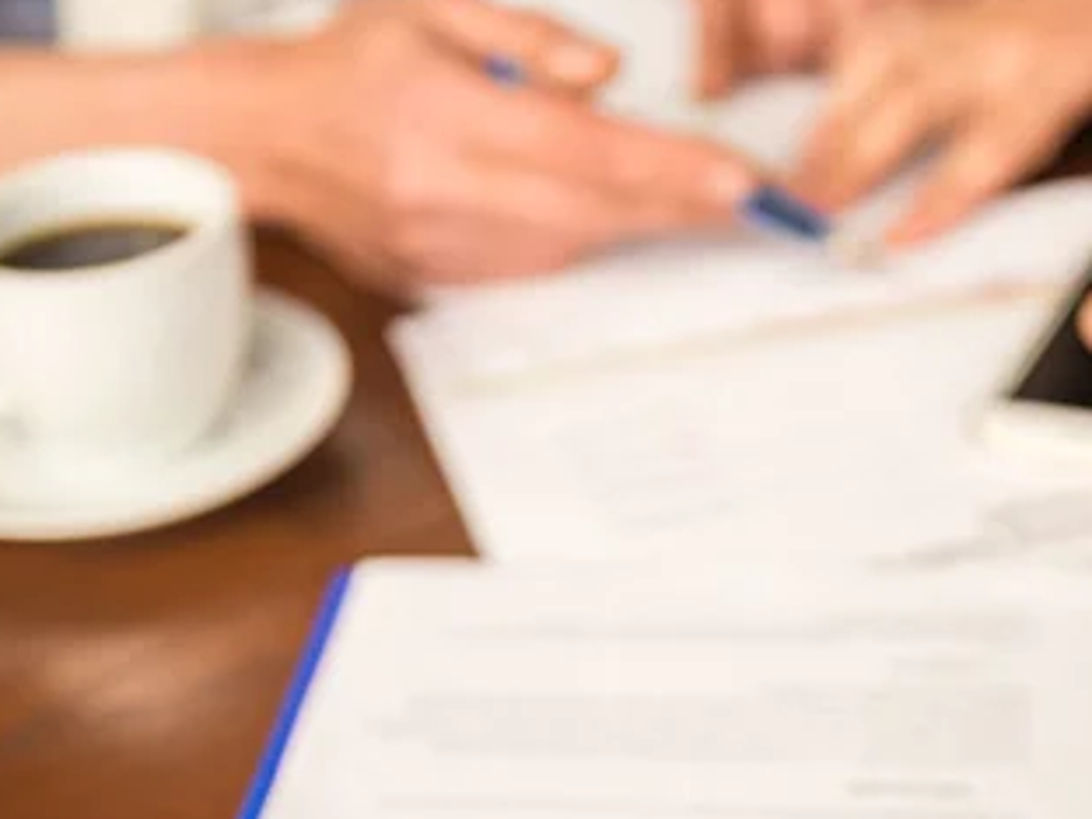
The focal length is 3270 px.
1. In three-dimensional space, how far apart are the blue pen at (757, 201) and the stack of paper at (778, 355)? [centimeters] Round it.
Roughly 7 centimetres
